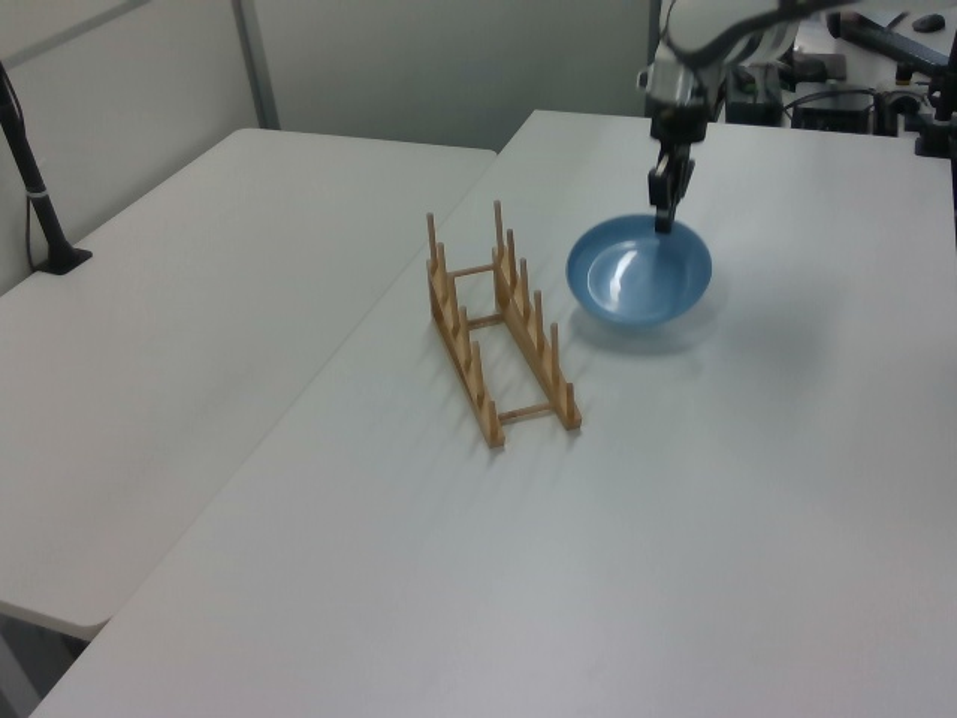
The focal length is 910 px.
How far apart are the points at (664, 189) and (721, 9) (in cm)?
26.5
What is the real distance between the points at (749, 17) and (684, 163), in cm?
26.1
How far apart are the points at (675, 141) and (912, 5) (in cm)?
34.2
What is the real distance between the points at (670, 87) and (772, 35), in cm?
14.8
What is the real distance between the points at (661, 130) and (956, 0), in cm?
38.7
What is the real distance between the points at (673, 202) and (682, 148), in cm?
7.4
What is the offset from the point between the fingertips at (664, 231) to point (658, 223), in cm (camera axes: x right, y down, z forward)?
-1.2, -0.8, -1.7
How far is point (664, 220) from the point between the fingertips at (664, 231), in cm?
2.6
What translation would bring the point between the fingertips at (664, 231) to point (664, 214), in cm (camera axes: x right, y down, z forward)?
-0.5, -2.0, -2.6
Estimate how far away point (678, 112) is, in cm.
120.7
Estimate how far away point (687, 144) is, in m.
1.222
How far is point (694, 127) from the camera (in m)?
1.215
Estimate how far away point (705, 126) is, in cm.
122.9
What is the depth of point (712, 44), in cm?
104.5
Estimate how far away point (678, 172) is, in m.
1.251
